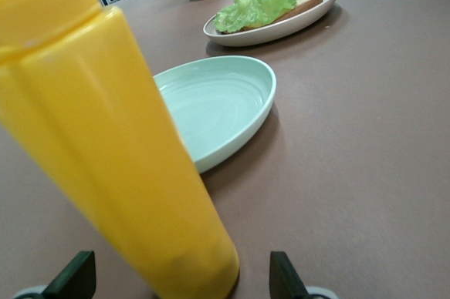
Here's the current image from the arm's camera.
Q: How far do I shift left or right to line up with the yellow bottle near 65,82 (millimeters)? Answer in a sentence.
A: To line the gripper up with the yellow bottle near 65,82, it needs to move 26 millimeters left.
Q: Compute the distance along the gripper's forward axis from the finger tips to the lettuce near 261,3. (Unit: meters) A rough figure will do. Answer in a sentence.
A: In the gripper's forward direction, the gap from the tips to the lettuce near 261,3 measures 0.27 meters.
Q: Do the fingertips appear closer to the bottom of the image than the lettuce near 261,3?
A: Yes.
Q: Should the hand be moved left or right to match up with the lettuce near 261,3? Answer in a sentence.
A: Aligning the TCP with the lettuce near 261,3 requires a shift to the right.
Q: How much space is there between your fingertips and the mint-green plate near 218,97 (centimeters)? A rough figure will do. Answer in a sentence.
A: The distance separating the mint-green plate near 218,97 from the fingertips is 19 centimeters.
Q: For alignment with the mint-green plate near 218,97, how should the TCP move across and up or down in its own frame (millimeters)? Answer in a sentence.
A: The alignment correction needed for the mint-green plate near 218,97 in the end effector's frame is 25 millimeters right and 97 millimeters up.
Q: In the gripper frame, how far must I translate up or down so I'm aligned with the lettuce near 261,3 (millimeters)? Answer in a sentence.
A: In gripper coordinates, the vertical correction needed to align with the lettuce near 261,3 is 231 millimeters up.
